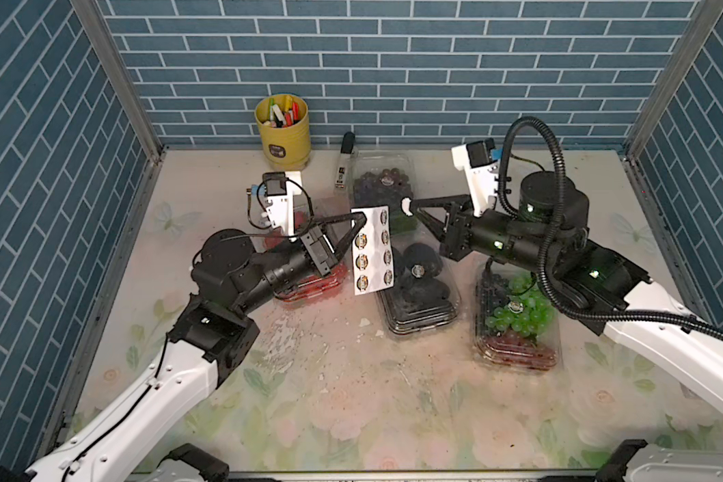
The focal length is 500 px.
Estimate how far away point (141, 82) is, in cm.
112.2
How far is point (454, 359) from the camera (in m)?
0.905
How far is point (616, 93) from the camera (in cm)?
115.6
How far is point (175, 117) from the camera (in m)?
1.206
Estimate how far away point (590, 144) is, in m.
1.280
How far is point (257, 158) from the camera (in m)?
1.210
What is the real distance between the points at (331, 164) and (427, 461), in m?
0.663
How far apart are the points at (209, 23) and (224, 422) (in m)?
0.749
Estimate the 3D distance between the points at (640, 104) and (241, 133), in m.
0.964
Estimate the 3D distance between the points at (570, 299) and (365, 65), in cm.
71.9
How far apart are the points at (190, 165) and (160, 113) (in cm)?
13.7
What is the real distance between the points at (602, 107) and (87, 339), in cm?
121.5
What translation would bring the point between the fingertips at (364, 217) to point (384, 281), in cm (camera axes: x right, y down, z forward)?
2.8, 9.3, 3.2
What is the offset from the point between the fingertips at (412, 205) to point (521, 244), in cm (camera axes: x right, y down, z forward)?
12.0, 4.3, -10.7
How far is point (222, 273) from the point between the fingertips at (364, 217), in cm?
21.9
